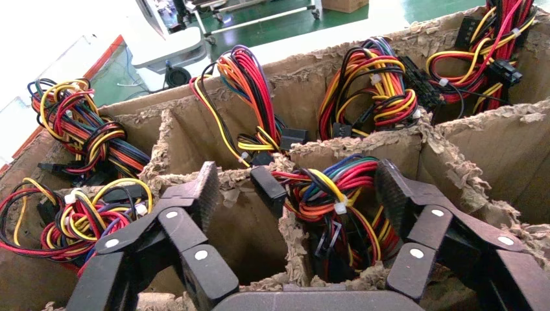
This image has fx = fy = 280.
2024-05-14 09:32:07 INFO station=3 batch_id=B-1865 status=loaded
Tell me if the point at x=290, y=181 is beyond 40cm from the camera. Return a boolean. false
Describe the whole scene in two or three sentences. A worn cardboard container with torn-edged dividers holds bundles of multicoloured wires with dark connectors. The two dark fingers of a gripper reach in from the bottom of the view. Part of a room with wheeled furniture is visible behind.
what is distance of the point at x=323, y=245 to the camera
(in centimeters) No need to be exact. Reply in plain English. I'd estimate 15cm.
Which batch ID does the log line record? B-1865
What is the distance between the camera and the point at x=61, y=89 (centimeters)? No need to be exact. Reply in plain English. Its depth is about 21cm.
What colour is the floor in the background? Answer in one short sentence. The floor is green.
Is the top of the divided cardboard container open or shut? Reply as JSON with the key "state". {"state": "open"}
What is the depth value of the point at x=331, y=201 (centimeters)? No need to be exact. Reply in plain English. It's 15cm away.
